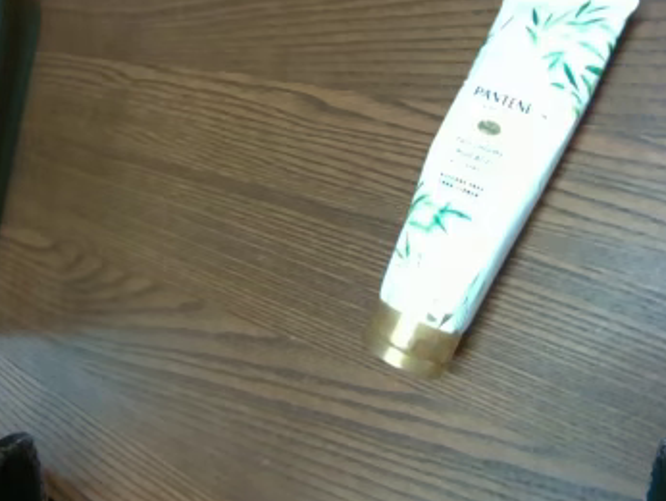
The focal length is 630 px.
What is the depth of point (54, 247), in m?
0.543
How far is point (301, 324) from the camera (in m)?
0.403
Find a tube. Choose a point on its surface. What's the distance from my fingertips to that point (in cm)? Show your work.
Where the fingertips would meet: at (341, 471), depth: about 9.5 cm
Tube: at (537, 68), depth: about 31.2 cm
Forward = object depth - fingertip depth = 31.2 - 9.5 = 21.7 cm
Right of the fingertips: about 9.8 cm
Down from the fingertips: about -12.2 cm
Straight-line distance = sqrt(forward^2 + right^2 + down^2) = sqrt(21.7^2 + 9.8^2 + (-12.2)^2) = 26.8 cm
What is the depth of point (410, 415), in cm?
35.9
